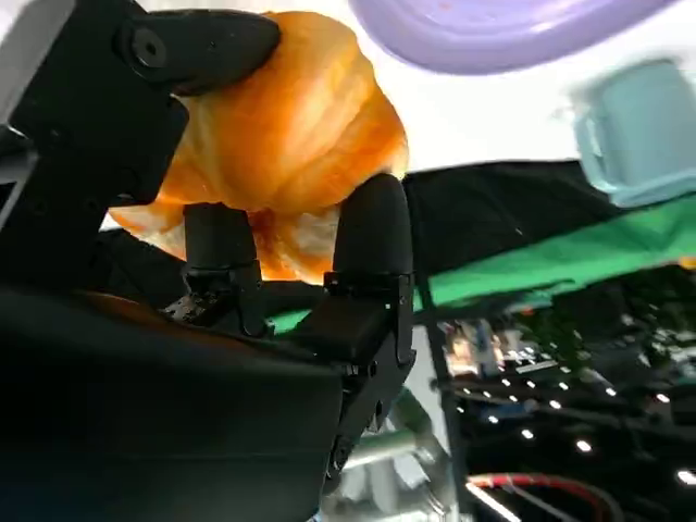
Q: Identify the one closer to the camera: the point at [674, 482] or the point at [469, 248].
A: the point at [469, 248]
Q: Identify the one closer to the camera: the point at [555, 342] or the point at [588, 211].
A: the point at [588, 211]
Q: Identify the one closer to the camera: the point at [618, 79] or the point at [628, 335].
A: the point at [618, 79]
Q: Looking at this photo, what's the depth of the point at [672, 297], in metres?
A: ~3.82 meters
